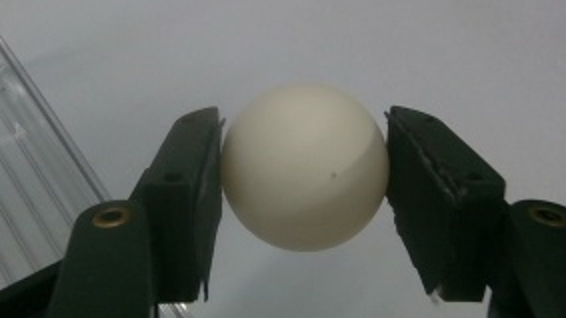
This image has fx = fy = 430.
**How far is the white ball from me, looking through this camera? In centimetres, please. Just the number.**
8.5

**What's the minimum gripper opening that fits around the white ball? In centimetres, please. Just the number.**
3.5

